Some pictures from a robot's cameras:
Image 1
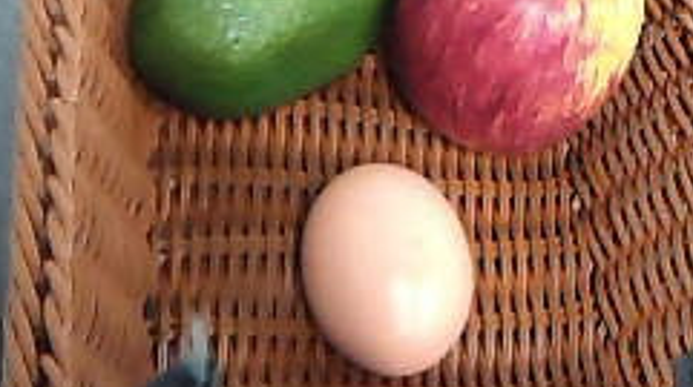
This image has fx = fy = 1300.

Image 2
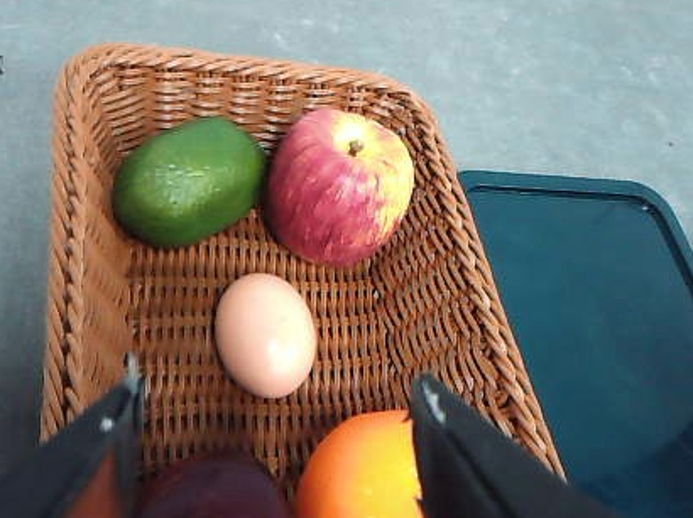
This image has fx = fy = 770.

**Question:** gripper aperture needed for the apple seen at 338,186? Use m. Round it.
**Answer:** 0.07

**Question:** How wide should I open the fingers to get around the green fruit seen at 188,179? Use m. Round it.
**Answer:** 0.05

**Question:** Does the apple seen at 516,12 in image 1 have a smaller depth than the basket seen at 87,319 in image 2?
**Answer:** Nope.

